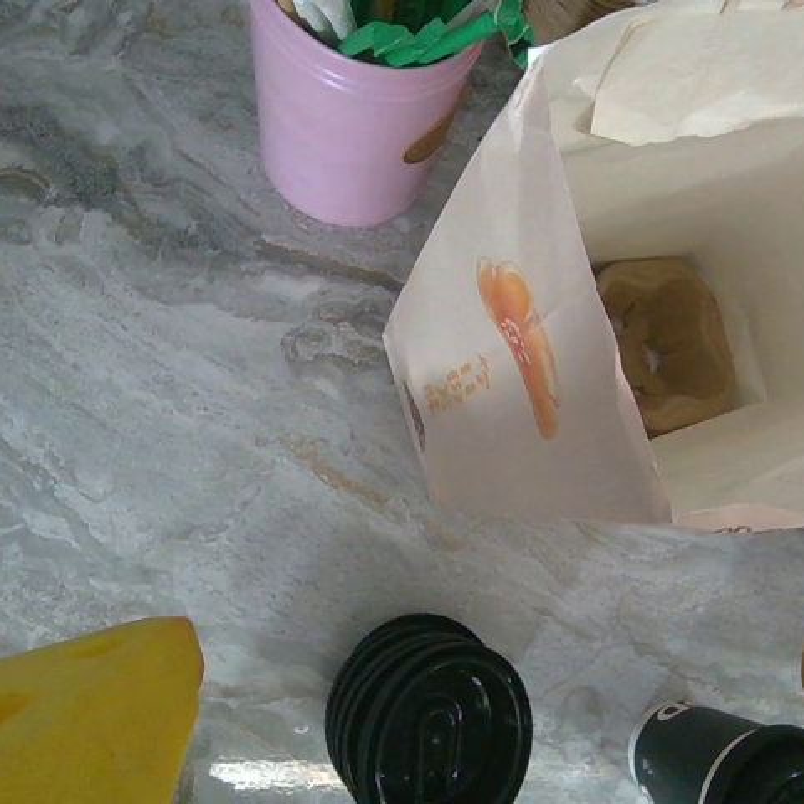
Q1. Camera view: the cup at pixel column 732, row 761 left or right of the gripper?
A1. Right

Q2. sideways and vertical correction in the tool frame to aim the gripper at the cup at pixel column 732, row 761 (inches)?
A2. Right by 4.5 inches / down by 8.6 inches

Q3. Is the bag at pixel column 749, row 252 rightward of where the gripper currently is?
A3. Yes

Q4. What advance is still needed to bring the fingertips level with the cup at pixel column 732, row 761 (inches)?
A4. 5.6 inches

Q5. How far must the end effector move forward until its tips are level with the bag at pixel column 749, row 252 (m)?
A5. 0.298 metres

